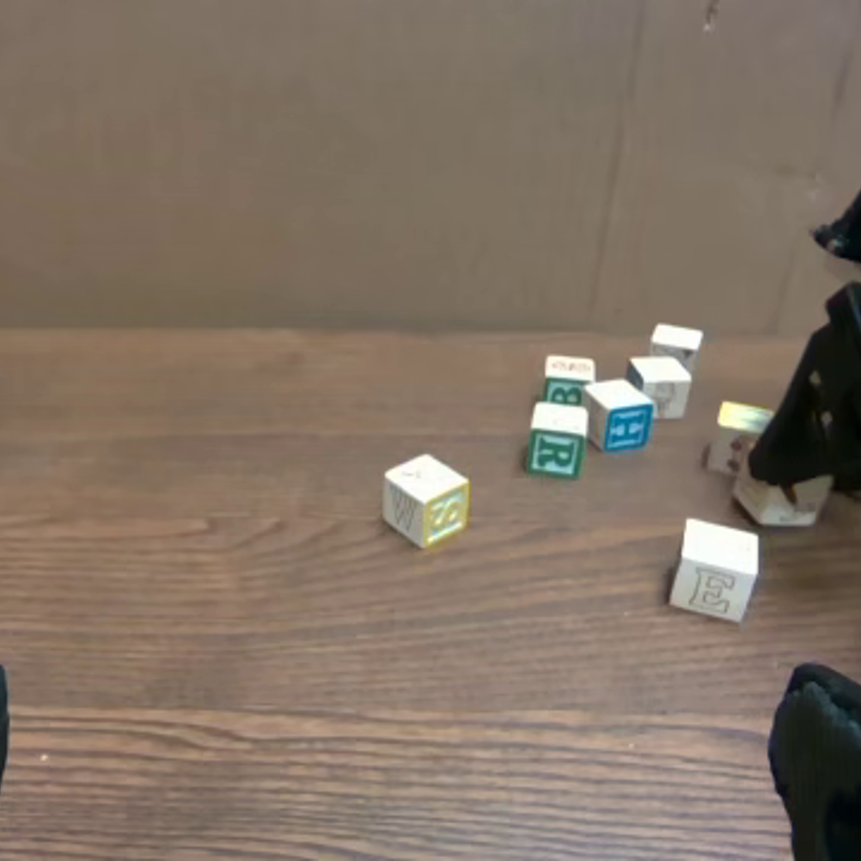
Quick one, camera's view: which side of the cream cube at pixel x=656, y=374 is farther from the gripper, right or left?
Right.
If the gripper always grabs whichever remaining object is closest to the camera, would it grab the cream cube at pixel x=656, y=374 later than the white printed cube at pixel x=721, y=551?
Yes.
